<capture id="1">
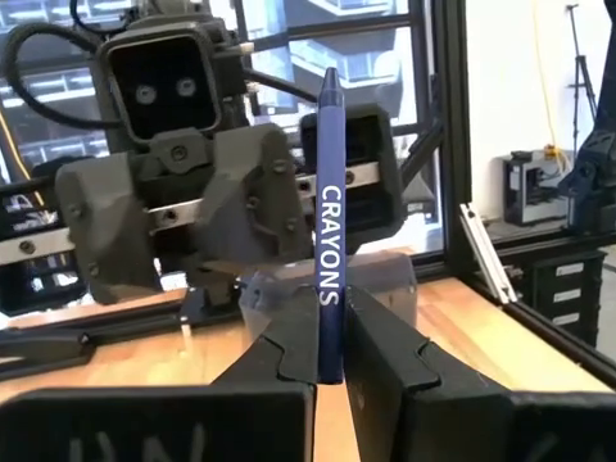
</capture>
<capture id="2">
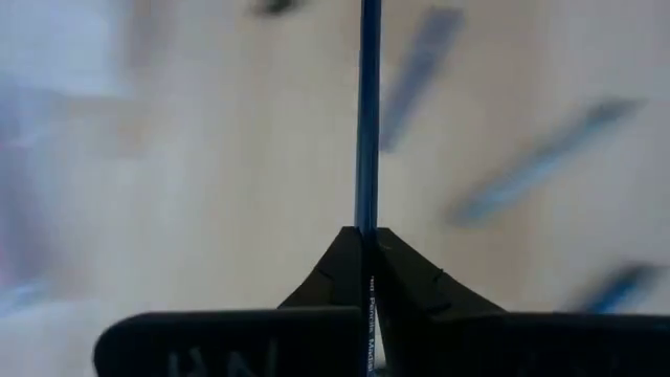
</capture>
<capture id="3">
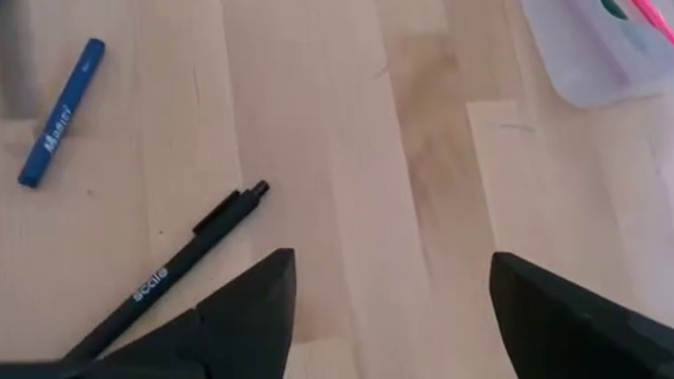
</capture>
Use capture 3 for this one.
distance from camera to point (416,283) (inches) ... 9
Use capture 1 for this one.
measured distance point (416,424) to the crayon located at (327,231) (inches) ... 3
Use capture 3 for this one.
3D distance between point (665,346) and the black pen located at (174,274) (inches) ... 7
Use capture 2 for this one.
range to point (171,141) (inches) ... 10
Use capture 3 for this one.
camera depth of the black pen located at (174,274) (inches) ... 8
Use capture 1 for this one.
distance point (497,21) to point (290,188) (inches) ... 121
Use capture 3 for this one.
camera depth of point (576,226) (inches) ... 11
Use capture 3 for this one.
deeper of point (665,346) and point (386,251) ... point (386,251)
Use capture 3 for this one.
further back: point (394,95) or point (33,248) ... point (394,95)
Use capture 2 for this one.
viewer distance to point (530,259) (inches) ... 7
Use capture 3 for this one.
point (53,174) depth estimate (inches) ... 8
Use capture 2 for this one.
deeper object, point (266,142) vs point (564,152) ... point (266,142)
